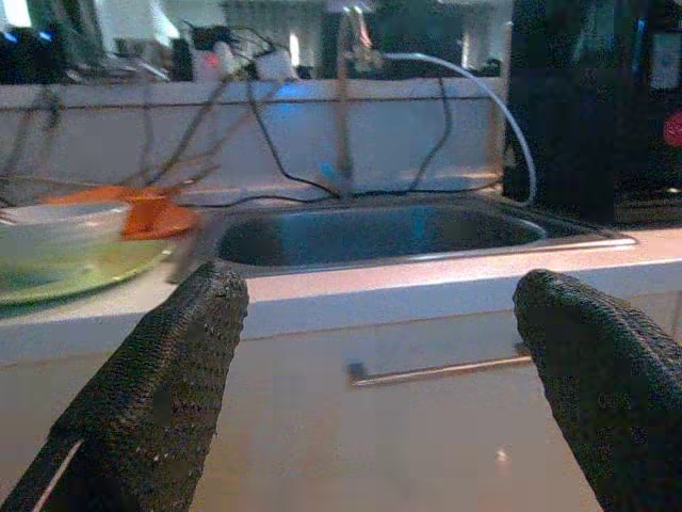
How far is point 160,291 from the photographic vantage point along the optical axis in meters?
0.408

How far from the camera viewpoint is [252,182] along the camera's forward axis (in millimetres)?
857

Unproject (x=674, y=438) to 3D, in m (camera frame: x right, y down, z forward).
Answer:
(0.044, 0.024, 0.056)

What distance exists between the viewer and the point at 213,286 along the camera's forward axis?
0.086 metres

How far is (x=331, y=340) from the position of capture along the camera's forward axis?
0.406 metres

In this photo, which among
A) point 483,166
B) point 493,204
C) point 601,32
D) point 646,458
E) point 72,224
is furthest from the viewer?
point 483,166

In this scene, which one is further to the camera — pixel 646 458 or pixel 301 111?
pixel 301 111

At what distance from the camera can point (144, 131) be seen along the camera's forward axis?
790 mm

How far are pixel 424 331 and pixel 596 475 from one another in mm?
352

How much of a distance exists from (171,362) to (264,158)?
0.813 m

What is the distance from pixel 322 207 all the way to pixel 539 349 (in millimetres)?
745

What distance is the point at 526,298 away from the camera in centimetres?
9.5

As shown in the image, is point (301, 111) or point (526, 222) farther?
point (301, 111)

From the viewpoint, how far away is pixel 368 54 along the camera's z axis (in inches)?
24.31

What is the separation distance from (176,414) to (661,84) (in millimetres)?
714

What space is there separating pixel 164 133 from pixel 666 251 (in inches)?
31.34

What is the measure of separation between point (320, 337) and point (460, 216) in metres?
0.474

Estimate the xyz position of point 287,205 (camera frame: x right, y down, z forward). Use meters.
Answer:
(-0.104, -0.099, 0.853)

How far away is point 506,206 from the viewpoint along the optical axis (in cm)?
75.9

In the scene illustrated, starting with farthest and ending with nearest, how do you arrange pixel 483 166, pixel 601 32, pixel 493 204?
pixel 483 166 → pixel 493 204 → pixel 601 32

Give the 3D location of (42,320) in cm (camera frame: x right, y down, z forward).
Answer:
(-24.6, 5.4, 35.5)

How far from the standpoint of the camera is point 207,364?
0.079 metres

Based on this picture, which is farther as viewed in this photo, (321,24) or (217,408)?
(321,24)
